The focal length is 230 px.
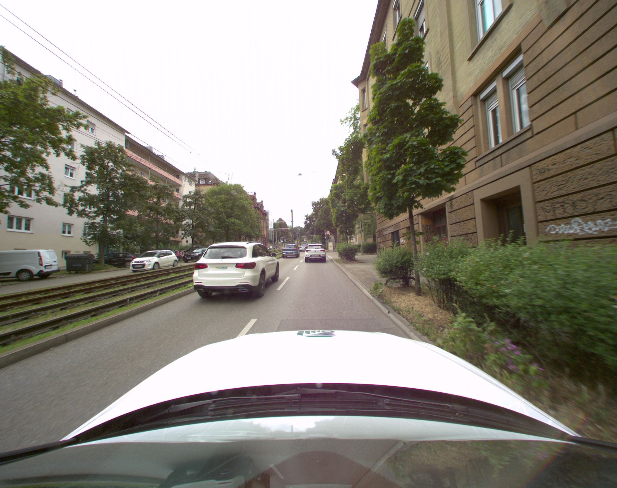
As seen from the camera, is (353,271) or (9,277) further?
(9,277)

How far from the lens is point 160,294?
683 centimetres

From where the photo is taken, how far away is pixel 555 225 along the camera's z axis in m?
4.88

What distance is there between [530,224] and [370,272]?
5762 mm

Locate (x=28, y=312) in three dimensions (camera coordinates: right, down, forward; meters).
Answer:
(-6.46, 1.57, 5.24)

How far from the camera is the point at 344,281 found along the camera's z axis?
9284 mm

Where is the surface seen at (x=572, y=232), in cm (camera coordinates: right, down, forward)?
(514, -19, 456)

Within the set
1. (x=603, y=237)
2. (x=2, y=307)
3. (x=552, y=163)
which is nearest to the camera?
(x=603, y=237)

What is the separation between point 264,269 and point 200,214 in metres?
27.7

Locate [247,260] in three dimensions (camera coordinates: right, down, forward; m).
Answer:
(-1.68, 0.44, 5.92)

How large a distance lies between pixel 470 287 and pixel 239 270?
15.1 feet

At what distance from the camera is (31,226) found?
62.7 ft

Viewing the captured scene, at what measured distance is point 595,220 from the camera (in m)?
4.16

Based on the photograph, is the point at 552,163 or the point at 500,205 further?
the point at 500,205

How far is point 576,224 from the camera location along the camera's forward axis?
4.48m

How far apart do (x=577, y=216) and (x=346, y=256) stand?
12053 mm

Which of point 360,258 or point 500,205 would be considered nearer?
point 500,205

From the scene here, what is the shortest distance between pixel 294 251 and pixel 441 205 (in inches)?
687

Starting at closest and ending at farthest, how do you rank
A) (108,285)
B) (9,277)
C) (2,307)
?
1. (2,307)
2. (108,285)
3. (9,277)

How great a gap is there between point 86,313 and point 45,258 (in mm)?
14846

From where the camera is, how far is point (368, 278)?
8.72m

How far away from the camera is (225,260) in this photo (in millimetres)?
5525

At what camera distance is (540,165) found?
5.14 meters
